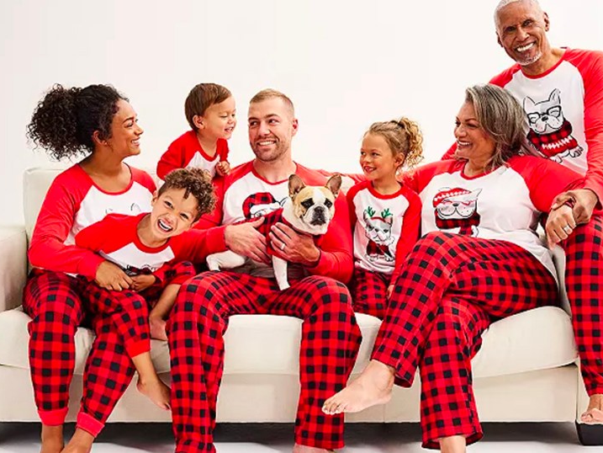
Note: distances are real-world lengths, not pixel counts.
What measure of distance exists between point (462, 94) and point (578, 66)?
1.54 meters

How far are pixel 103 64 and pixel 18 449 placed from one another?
2.13m

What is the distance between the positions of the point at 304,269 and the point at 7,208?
1.93 metres

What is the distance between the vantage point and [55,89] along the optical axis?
302 centimetres

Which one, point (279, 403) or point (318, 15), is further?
point (318, 15)

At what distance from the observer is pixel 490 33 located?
4.45m

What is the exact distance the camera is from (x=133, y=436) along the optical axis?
9.60 ft

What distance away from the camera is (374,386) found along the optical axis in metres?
2.51

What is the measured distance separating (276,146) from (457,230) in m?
0.61

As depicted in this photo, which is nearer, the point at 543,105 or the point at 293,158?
the point at 543,105

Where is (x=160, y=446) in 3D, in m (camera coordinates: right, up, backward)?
(-0.40, -0.63, -2.83)

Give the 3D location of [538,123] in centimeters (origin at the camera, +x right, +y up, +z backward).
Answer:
(71, 31, -293)

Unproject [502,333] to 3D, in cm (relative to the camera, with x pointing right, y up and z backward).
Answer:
(55, -29, -269)

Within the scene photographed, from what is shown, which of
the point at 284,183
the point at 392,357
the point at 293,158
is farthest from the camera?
the point at 293,158

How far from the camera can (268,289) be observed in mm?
2877

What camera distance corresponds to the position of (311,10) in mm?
4431

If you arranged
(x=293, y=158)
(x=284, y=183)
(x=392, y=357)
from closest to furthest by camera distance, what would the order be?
(x=392, y=357) → (x=284, y=183) → (x=293, y=158)

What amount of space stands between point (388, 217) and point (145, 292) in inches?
29.7

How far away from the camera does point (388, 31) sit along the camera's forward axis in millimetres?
4453

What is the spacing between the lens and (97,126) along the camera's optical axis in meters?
2.93

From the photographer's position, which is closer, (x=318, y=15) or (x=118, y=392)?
(x=118, y=392)

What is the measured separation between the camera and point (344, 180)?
327 centimetres

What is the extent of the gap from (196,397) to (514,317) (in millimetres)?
896
